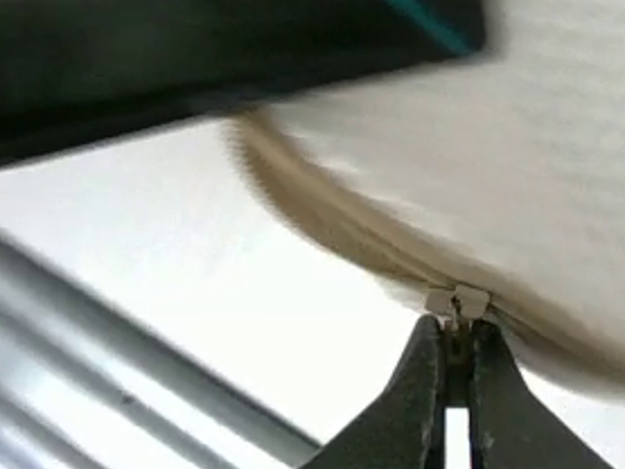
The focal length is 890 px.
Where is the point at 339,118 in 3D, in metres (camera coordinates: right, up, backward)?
(0.004, 0.017, -0.129)

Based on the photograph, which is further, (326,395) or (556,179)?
(326,395)

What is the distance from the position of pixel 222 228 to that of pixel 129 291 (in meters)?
0.045

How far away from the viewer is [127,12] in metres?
0.120

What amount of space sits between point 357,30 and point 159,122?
0.030 metres

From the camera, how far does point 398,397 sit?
10.8cm

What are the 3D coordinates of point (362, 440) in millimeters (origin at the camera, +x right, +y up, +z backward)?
(5, -22, -95)

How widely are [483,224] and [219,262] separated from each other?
193 millimetres

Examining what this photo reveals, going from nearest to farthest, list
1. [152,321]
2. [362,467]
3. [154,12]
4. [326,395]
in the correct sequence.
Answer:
1. [362,467]
2. [154,12]
3. [326,395]
4. [152,321]

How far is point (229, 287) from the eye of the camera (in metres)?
0.313

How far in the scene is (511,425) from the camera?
0.096 m

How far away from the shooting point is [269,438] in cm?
30.7

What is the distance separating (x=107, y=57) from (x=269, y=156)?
2.6cm

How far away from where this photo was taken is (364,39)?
4.86 inches

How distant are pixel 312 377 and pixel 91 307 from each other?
0.093 meters

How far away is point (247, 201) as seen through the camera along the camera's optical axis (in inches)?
12.14

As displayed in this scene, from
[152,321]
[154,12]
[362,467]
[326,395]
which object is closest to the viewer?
[362,467]

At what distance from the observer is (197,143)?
0.317m

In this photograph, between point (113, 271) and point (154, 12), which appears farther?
point (113, 271)

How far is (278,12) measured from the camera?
12.1cm

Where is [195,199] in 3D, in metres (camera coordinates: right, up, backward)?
(-0.039, 0.012, -0.318)

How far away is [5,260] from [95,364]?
0.186 feet
